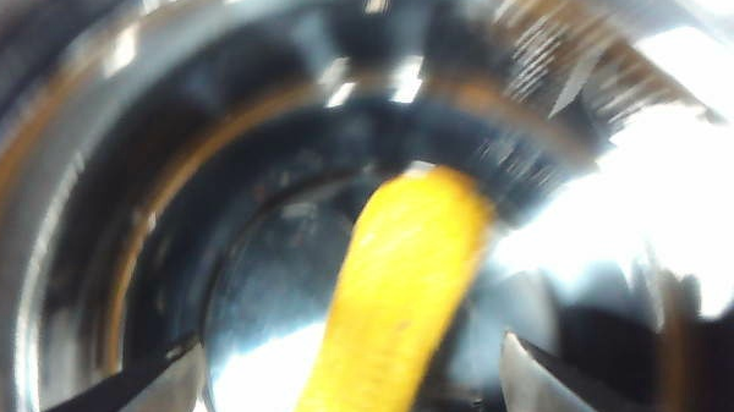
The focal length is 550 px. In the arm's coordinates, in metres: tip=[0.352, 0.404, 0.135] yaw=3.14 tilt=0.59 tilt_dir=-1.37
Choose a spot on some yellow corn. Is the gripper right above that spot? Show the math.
Yellow corn: pixel (385, 316)
Going straight down, the gripper lands at: (361, 346)
Error right in the image ≈ 0.007 m
Error up in the image ≈ 0.009 m
Image right, in the arm's axes = (cos(yaw), sin(yaw)) = (cos(3.14), sin(3.14)) = (-1.000, 0.002)
Image up, in the arm's axes = (-sin(yaw), cos(yaw)) = (-0.002, -1.000)
Move = error right × image right + error up × image up = 0.007 × (-1.000, 0.002) + 0.009 × (-0.002, -1.000) = (-0.007, -0.009) m
Target = tip + move = (0.352, 0.404) + (-0.007, -0.009) = (0.345, 0.395) m
Length of the move = √((-0.007)² + (-0.009)²) = 0.011 m
Lined up (within 0.02 m)? 0.011 < 0.02, so yes
